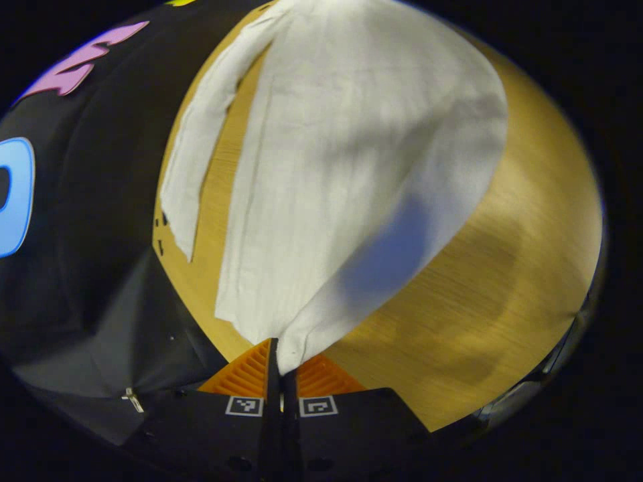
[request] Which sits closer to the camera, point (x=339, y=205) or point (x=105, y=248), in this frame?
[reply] Point (x=339, y=205), by the look of it.
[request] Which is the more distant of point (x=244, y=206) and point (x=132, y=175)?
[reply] Looks like point (x=132, y=175).
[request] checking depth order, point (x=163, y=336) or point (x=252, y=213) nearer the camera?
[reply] Should be point (x=252, y=213).
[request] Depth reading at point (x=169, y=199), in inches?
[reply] Looks like 14.0 inches.
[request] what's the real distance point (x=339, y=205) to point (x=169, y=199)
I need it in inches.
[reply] Approximately 15.5 inches.
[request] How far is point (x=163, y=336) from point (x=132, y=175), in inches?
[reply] They're about 20.8 inches apart.
